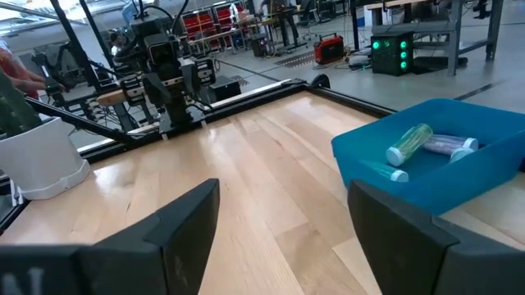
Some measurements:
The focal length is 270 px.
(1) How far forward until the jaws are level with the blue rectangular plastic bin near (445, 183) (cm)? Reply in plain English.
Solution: 13.3 cm.
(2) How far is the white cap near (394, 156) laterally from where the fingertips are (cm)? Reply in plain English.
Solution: Close to 17.2 cm to the right.
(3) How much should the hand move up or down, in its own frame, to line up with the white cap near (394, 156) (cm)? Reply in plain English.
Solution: For the arm to point straight at the white cap near (394, 156), its up/down shift in the gripper's own frame is 8.3 cm down.
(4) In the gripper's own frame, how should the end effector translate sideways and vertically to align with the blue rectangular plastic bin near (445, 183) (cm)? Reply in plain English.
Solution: Go 17.0 cm to the right and 6.9 cm down.
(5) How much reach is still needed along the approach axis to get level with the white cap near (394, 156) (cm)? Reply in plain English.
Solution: Still 24.0 cm.
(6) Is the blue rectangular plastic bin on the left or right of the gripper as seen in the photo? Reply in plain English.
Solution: Right, as far as I can tell.
